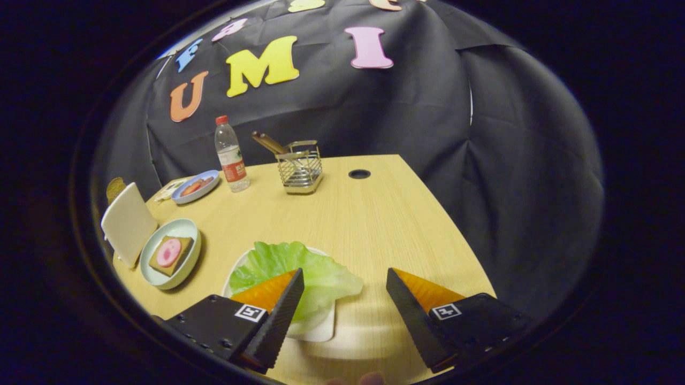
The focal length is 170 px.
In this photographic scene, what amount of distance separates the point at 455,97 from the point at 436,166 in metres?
0.398

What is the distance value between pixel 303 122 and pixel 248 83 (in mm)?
368

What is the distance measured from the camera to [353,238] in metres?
0.240

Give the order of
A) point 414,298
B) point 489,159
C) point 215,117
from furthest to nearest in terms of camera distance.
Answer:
1. point 215,117
2. point 489,159
3. point 414,298

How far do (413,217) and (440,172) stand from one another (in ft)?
1.940

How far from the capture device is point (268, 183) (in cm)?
44.2

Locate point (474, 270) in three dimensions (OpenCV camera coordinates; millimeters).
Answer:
(163, 109, 153)

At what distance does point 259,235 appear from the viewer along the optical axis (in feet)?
0.821

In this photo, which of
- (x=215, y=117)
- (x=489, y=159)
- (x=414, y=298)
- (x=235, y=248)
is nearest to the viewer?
(x=414, y=298)

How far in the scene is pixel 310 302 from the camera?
13.3cm

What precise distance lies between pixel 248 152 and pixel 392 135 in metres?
0.636

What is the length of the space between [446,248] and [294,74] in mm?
789

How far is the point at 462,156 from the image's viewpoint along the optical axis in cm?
65.3

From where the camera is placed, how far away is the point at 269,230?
0.264m

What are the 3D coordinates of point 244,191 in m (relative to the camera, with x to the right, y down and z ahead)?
(-0.283, -0.015, 0.412)

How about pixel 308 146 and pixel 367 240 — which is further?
pixel 308 146

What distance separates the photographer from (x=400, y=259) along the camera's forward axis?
0.196 m

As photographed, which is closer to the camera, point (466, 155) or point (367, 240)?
point (367, 240)

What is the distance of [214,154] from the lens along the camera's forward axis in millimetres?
638

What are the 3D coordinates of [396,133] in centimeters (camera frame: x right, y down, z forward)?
(20.3, -29.7, 65.7)

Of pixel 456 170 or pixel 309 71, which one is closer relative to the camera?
pixel 309 71

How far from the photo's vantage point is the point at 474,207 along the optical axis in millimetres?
615

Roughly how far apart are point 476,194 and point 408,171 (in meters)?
0.430
